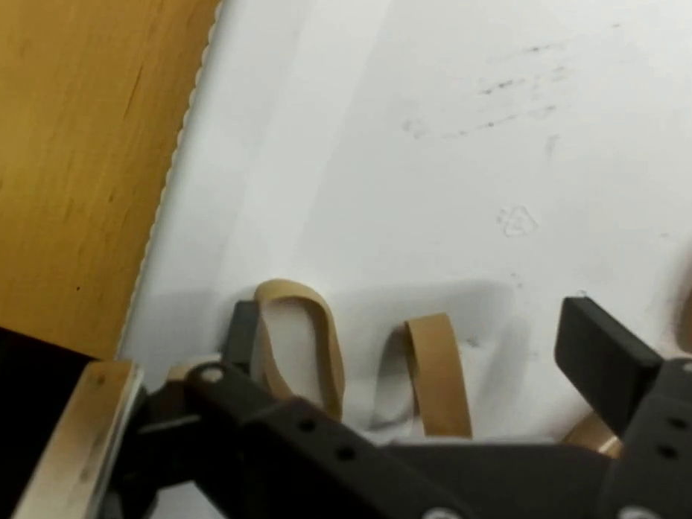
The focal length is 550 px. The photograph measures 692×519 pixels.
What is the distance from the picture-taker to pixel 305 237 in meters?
0.166

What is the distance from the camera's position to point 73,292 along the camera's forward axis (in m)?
0.325

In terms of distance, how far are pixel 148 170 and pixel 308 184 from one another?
180 millimetres

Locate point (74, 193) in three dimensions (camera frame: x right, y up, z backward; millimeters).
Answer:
(-157, 38, -308)

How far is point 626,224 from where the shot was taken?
0.172 meters

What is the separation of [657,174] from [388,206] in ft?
0.262

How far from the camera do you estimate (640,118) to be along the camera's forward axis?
163mm

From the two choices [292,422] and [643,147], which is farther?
[643,147]

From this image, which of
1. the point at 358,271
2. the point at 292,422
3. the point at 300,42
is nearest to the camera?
the point at 292,422

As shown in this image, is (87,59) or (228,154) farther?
(87,59)

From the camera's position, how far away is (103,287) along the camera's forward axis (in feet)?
1.067

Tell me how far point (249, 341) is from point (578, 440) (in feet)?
0.417

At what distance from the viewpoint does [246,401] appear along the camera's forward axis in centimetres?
10.4

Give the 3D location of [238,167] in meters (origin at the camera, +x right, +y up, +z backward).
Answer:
(-0.031, 0.027, -0.157)

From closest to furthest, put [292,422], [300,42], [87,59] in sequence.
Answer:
[292,422]
[300,42]
[87,59]

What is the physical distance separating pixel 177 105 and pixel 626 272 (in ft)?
0.771

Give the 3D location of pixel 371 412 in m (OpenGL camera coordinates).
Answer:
(0.008, -0.052, -0.187)

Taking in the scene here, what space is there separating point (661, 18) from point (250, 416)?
0.496 feet

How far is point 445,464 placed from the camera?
0.092 m

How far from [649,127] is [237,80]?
0.119 m

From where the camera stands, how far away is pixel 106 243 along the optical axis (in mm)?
318

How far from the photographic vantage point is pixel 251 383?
11.2cm
